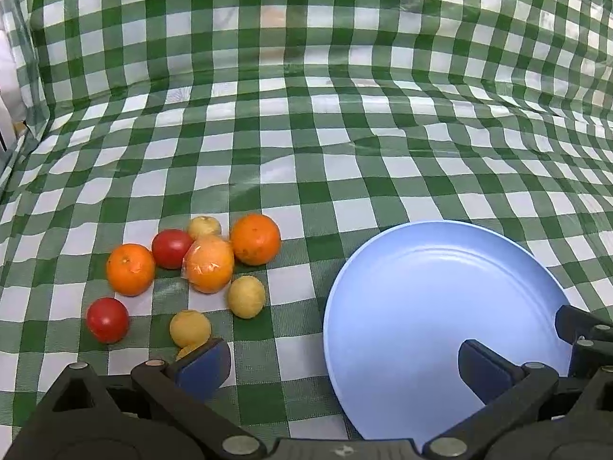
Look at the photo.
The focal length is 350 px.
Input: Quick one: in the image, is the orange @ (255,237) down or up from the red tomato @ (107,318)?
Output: Up.
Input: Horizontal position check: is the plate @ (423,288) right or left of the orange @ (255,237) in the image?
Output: Right.
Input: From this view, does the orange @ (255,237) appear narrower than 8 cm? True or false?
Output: True.
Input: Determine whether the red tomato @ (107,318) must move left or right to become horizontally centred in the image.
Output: Right.
